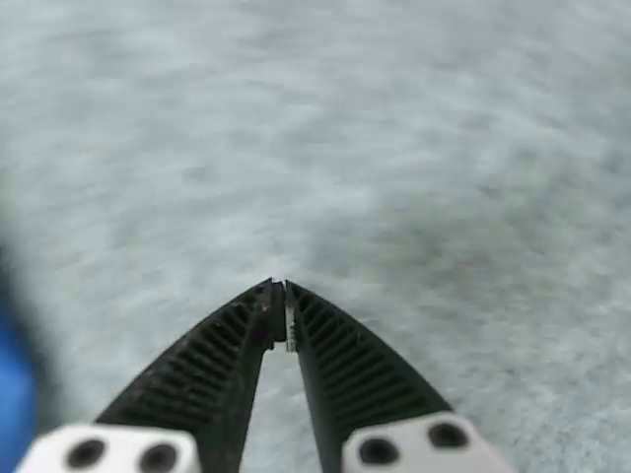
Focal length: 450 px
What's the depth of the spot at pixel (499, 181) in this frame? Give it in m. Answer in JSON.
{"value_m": 0.117}
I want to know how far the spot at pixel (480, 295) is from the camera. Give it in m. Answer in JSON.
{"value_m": 0.134}
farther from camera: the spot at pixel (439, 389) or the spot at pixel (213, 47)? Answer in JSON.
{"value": "spot at pixel (439, 389)"}
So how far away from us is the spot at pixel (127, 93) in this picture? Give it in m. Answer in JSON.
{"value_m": 0.114}
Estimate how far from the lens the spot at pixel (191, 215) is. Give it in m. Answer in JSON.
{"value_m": 0.125}
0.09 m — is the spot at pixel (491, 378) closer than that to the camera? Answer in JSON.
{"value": false}
